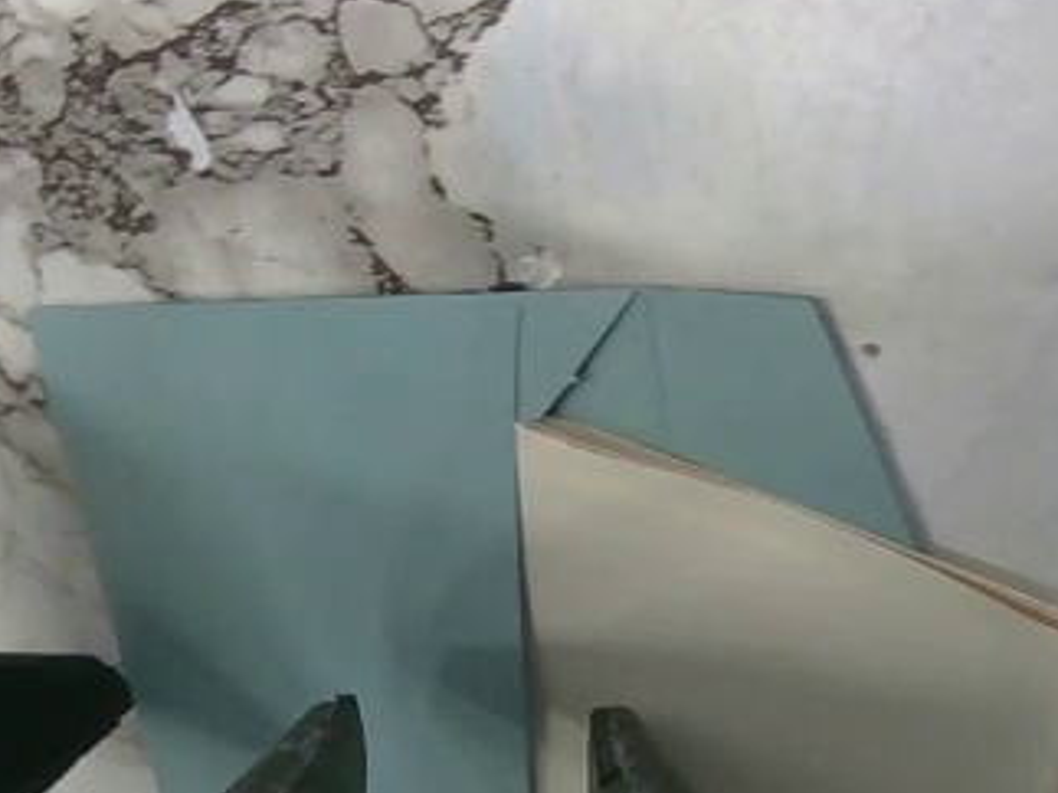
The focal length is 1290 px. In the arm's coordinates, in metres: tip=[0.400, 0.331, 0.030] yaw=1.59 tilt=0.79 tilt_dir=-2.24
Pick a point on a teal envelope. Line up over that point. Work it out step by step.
Teal envelope: at (293, 466)
Spot straight below the gripper: (531, 698)
Gap right in the picture ≈ -0.040 m
Gap up in the picture ≈ 0.022 m
Picture right, in the arm's axes = (cos(yaw), sin(yaw)) = (cos(1.59), sin(1.59)) = (-0.019, 1.000)
Picture up, in the arm's axes = (-sin(yaw), cos(yaw)) = (-1.000, -0.019)
Move = gap right * picture right + gap up * picture up = -0.040 * (-0.019, 1.000) + 0.022 * (-1.000, -0.019) = (-0.021, -0.040) m
Goal = tip + move = (0.400, 0.331) + (-0.021, -0.040) = (0.379, 0.291) m
Length of the move = sqrt((-0.021)^2 + (-0.040)^2) = 0.045 m
Lined up before moving (within 0.02 m)? 0.045 >= 0.02, so no
